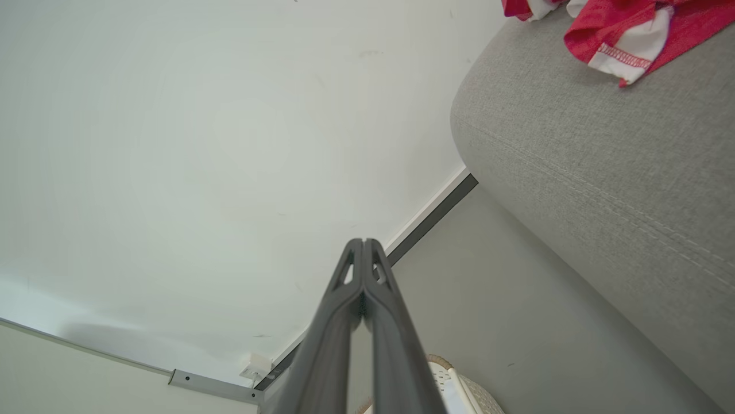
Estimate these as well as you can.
Along the camera's viewing axis, pixel x=285, y=319 is 963 mm out.
Given pixel x=266, y=263 and pixel x=661, y=265, the farther one from the lens is pixel x=266, y=263.
Pixel x=318, y=69 is at a depth of 565 mm.
From the camera, pixel x=274, y=341 is more distant than pixel x=285, y=269 by 176 mm.
Measured from the camera, pixel x=605, y=353 is 387 mm away.
The straight-line distance between pixel x=661, y=265 and pixel x=605, y=353 is 326 mm.
